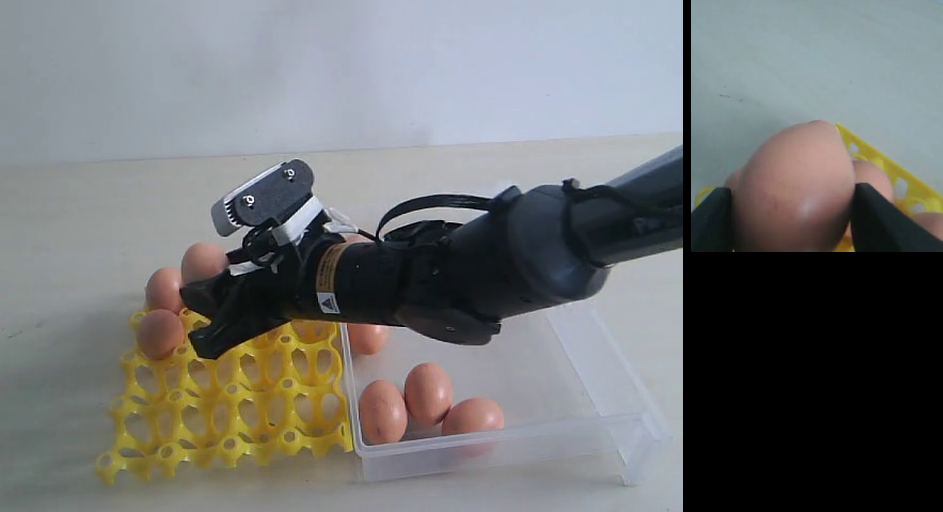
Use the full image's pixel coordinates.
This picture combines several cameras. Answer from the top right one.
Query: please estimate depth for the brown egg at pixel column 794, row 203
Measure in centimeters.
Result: 10.2 cm
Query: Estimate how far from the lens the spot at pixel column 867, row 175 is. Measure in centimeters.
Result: 19.0 cm
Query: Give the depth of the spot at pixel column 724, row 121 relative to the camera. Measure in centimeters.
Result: 33.7 cm
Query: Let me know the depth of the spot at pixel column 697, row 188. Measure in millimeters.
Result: 275 mm
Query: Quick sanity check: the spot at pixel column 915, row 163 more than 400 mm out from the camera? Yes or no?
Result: No
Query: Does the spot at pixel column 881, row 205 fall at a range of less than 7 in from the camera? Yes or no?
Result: Yes
